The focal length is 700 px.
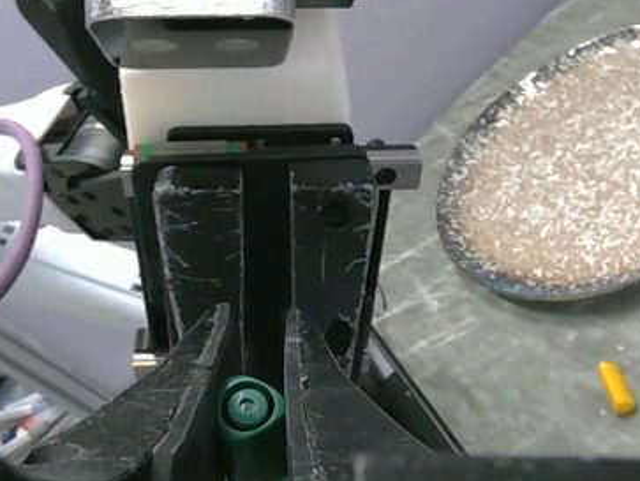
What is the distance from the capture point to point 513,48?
2.395 ft

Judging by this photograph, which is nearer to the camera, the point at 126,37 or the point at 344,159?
the point at 126,37

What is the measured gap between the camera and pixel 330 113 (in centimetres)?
18.4

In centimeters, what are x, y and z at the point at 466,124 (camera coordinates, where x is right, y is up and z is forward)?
(14.5, 11.6, 69.9)

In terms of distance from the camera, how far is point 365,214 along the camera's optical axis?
170 millimetres

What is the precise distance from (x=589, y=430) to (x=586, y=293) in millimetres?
88

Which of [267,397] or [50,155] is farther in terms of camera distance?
[50,155]

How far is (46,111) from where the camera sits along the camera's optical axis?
0.334 m

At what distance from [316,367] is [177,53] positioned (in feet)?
0.276

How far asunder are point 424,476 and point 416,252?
0.593m

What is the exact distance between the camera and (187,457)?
0.080 meters

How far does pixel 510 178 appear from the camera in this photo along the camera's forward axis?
590 mm

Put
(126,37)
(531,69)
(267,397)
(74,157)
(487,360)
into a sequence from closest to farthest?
1. (267,397)
2. (126,37)
3. (74,157)
4. (487,360)
5. (531,69)

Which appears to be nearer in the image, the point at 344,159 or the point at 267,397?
the point at 267,397

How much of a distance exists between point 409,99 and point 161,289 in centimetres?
59.8

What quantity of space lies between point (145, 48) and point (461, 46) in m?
0.645

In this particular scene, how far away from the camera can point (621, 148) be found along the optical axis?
533mm

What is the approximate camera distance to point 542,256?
515mm

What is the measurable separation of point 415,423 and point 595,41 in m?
0.366

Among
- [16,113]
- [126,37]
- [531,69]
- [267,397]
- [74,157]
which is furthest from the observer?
[531,69]

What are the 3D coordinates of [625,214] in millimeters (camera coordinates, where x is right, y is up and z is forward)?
(211, 18, 492)

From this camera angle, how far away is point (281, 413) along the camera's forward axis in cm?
11.4

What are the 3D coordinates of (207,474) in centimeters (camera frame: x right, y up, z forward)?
(-1.6, -3.4, 9.9)
